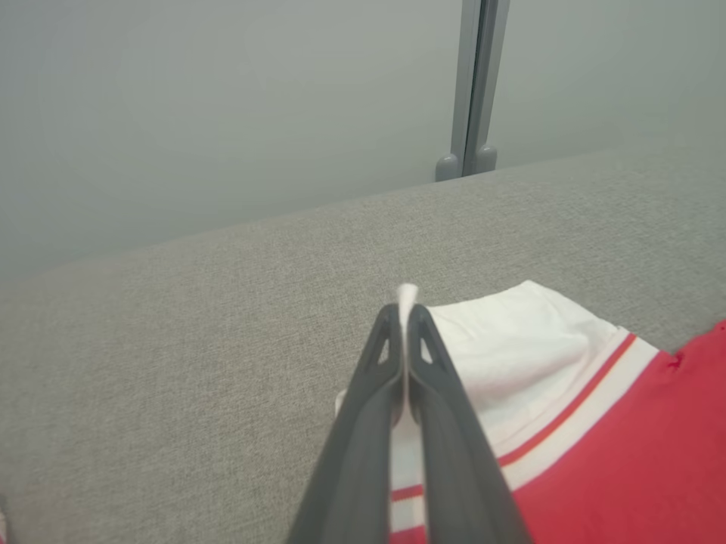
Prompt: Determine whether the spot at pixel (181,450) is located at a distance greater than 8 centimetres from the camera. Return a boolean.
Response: true

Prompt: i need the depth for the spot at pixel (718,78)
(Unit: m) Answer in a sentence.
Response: From where the picture was taken, the spot at pixel (718,78) is about 0.620 metres away.

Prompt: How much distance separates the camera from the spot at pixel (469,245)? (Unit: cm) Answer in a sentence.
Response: In camera coordinates, the spot at pixel (469,245) has a depth of 23.4 centimetres.

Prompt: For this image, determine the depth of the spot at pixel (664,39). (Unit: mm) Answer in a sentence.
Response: The spot at pixel (664,39) lies at roughly 549 millimetres from the camera.

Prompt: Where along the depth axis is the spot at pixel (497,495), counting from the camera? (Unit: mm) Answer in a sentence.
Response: The spot at pixel (497,495) lies at roughly 53 millimetres from the camera.

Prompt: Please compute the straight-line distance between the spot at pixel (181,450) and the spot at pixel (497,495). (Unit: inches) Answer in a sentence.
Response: The distance from the spot at pixel (181,450) to the spot at pixel (497,495) is 5.8 inches.

